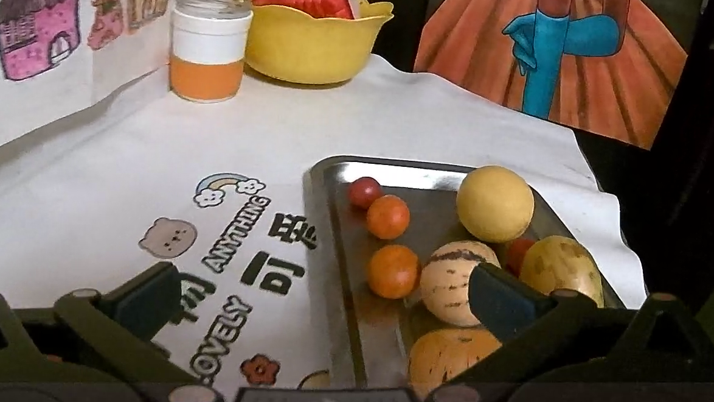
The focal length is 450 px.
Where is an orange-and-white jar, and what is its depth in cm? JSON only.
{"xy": [210, 21], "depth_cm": 41.3}
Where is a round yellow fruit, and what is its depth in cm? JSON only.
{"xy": [494, 200], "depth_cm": 30.0}
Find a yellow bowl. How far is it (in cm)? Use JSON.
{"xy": [291, 46], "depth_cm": 48.7}
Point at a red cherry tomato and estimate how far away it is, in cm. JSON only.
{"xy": [362, 192], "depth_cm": 33.1}
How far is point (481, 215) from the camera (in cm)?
30.3
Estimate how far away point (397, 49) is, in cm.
89.0
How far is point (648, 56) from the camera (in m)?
0.760
